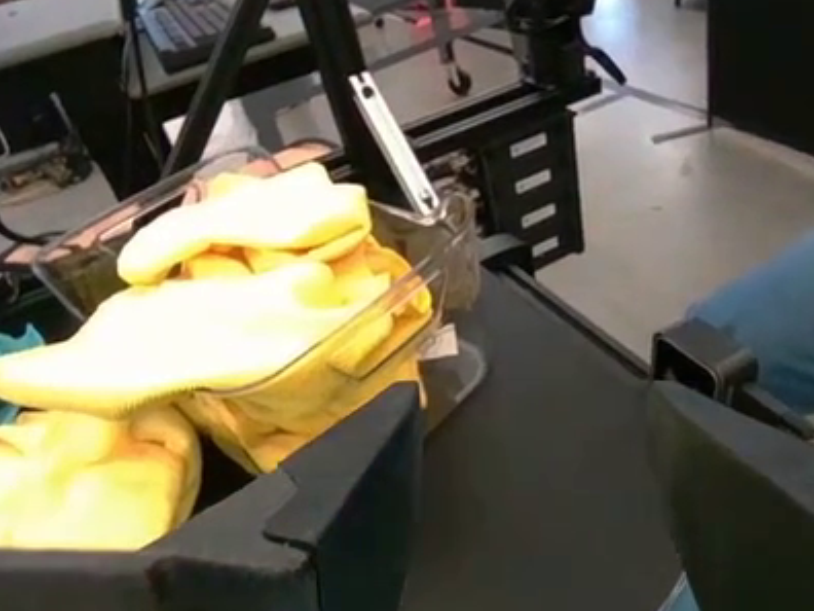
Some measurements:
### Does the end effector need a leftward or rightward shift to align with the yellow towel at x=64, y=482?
left

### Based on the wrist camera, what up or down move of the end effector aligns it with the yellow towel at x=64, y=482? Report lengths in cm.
15.5 cm down

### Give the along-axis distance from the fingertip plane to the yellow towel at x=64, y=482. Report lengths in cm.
roughly 20.5 cm

